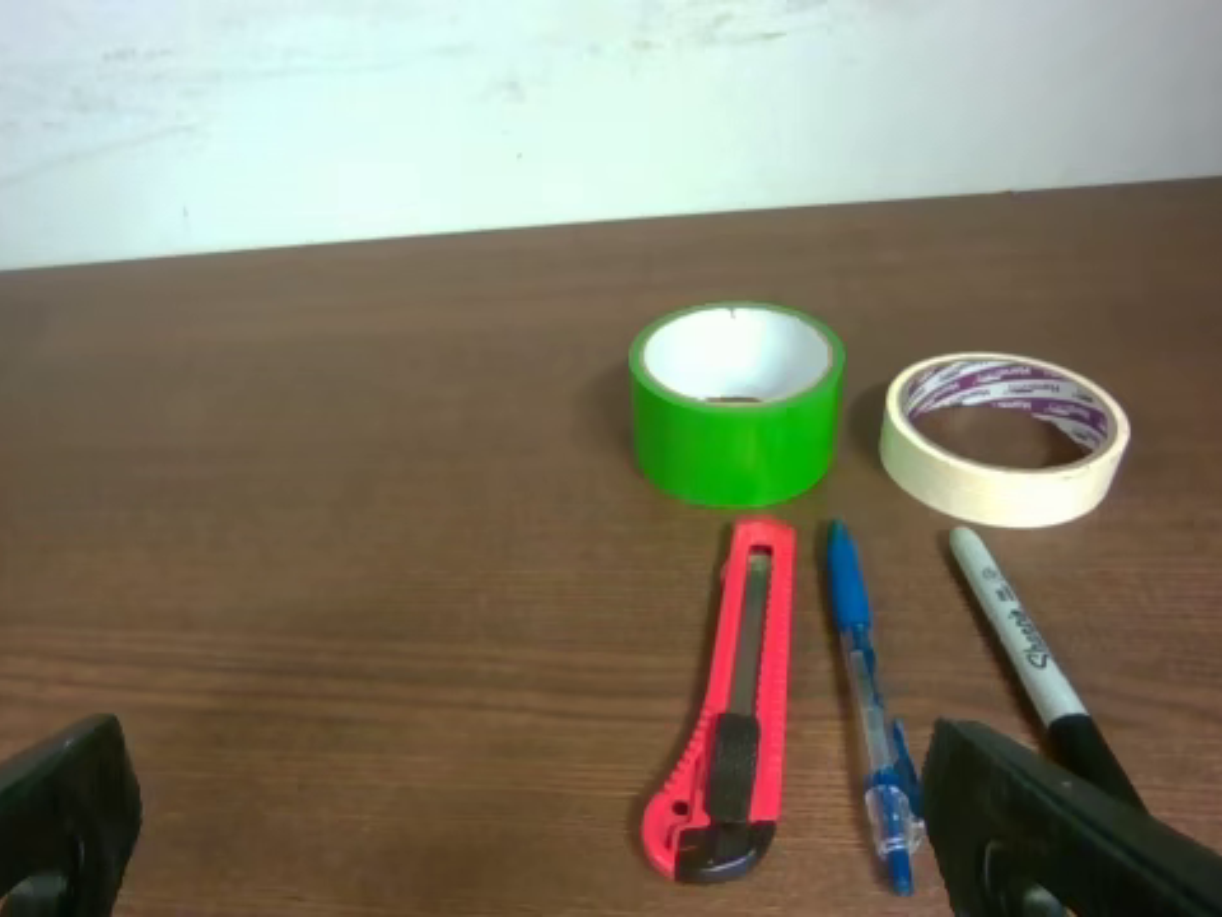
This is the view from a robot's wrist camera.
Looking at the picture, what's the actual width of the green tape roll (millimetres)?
My estimate is 82mm.
